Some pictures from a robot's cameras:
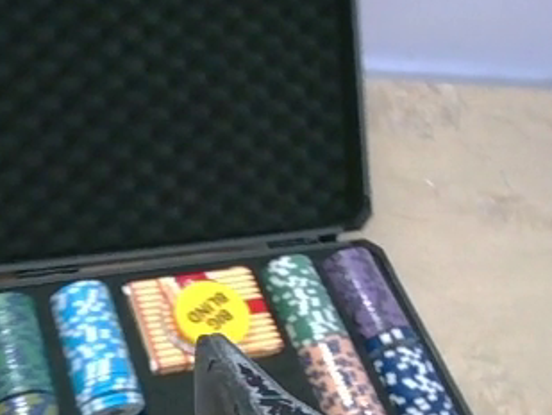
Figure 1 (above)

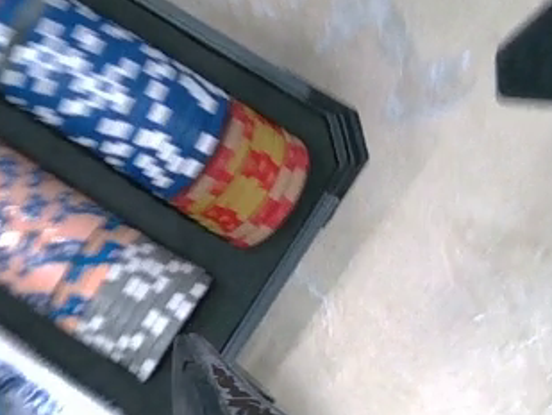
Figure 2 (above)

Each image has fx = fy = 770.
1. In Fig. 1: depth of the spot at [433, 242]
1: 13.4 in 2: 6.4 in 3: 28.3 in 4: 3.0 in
3
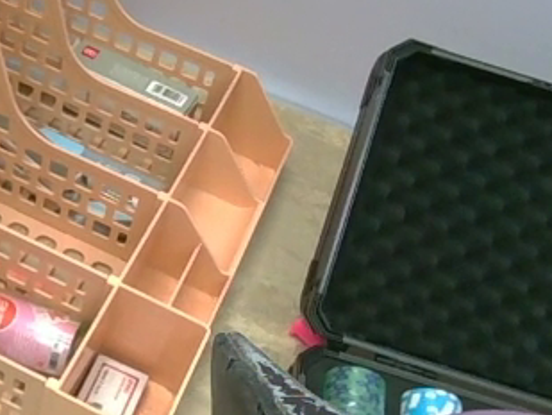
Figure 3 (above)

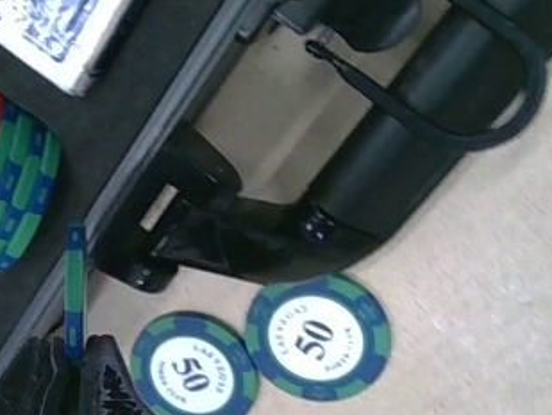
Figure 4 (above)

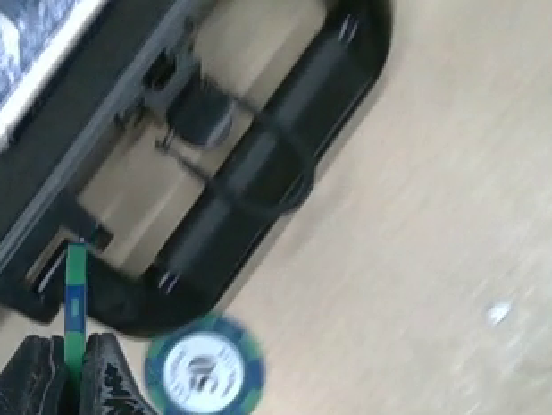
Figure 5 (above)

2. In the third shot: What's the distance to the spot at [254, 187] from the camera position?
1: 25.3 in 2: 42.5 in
1
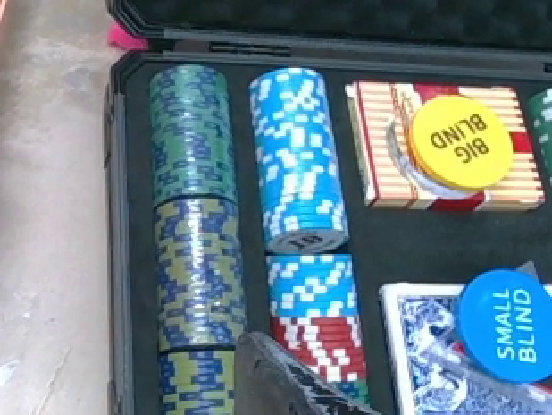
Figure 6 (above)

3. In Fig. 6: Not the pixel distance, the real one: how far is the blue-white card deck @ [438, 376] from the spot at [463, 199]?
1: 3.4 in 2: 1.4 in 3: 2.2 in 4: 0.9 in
1
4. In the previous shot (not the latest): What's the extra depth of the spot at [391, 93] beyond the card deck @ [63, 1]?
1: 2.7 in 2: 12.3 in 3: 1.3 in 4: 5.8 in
1
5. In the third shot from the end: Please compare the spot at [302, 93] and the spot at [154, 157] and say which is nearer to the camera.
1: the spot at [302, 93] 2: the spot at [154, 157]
2
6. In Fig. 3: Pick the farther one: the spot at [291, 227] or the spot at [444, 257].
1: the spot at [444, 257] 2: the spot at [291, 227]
2
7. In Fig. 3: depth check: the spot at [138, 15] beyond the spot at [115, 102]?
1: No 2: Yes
2
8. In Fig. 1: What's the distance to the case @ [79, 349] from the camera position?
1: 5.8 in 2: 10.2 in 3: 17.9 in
3
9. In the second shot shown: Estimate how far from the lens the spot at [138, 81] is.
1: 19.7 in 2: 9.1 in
2
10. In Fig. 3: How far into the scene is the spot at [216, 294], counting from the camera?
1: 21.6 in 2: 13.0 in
1
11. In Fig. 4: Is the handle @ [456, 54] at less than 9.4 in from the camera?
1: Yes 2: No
1
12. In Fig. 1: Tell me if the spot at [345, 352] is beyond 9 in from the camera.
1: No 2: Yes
2
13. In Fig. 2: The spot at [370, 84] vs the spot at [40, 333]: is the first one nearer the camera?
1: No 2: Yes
1
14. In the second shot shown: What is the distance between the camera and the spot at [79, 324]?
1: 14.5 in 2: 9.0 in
2
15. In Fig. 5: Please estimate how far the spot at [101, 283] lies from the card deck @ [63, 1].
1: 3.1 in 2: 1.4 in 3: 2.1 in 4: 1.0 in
1
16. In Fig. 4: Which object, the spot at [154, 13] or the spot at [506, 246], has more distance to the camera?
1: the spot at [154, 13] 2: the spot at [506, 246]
2
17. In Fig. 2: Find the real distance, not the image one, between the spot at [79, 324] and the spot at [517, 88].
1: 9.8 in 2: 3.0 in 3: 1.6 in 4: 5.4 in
4
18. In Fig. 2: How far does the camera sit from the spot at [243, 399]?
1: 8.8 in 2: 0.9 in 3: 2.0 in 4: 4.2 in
4
